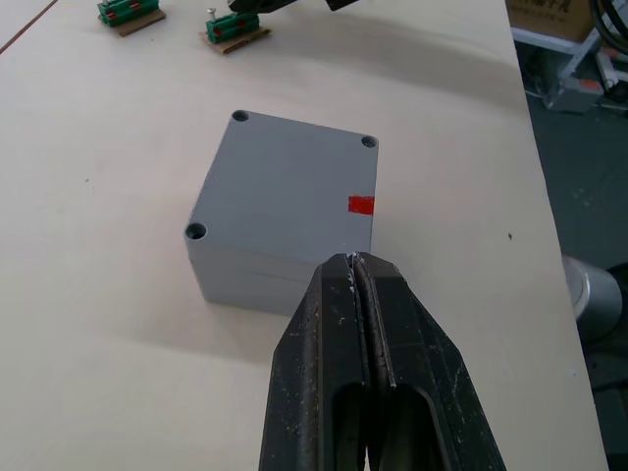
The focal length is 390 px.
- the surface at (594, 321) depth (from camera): 32.7 cm
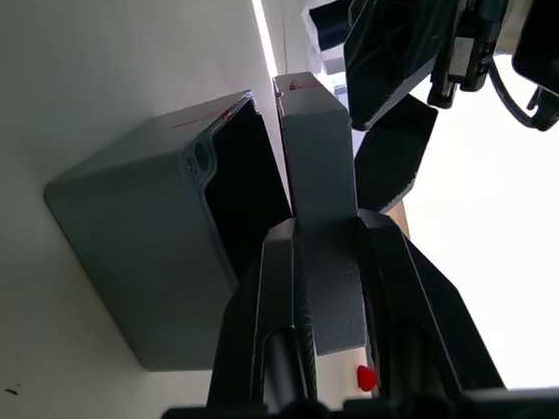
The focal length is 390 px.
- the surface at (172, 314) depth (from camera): 11.5 cm
